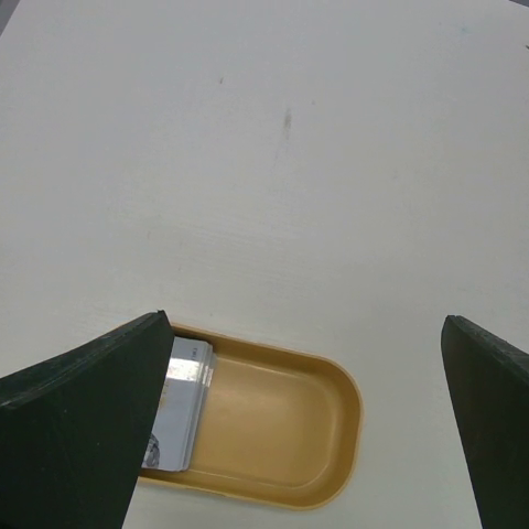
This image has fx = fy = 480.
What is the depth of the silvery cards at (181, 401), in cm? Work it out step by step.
True size: about 8.4 cm
Opposite edges: (164, 470), (197, 340)
Size in pixels = sqrt((197 - 164)^2 + (470 - 340)^2) = 134 px
Depth = focal length * true size / size in pixels = 480 * 8.4 / 134 = 30.1 cm
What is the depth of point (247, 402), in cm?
35.8
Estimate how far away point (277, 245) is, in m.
0.41
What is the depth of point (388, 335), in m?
0.40
